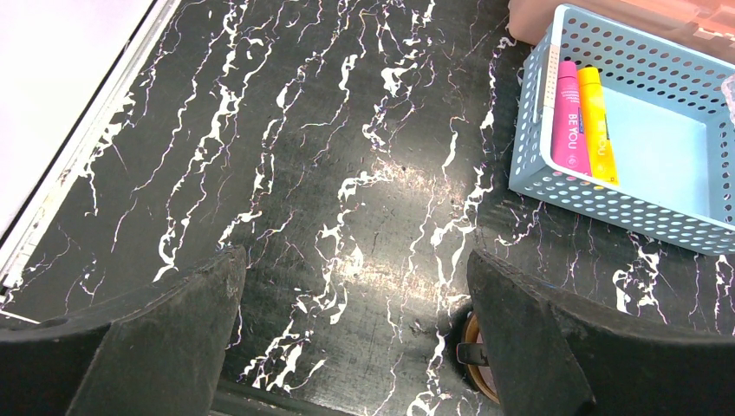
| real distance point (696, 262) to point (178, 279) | 0.563 m |
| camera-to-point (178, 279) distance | 0.105 m |
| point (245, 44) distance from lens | 0.423 m |
